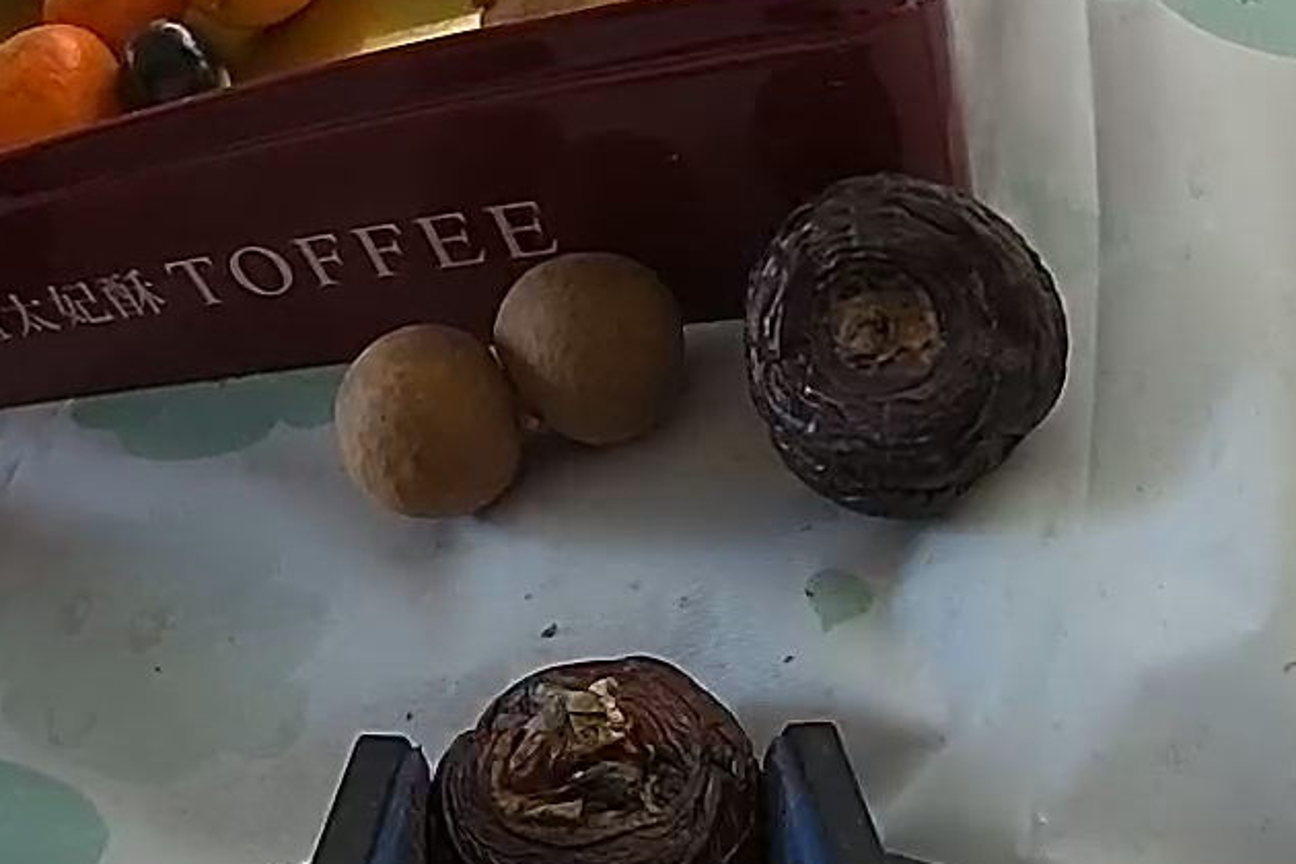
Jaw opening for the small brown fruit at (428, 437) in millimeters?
23
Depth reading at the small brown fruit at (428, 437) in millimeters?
155
